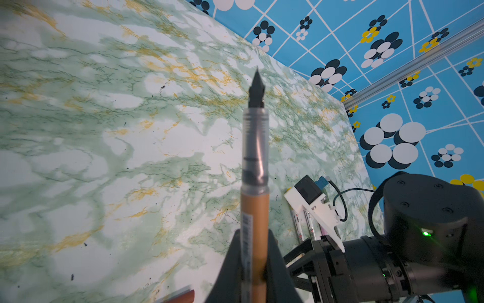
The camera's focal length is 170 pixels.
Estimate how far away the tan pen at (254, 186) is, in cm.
6.3
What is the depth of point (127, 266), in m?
0.183
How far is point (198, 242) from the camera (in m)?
0.232
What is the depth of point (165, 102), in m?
0.277
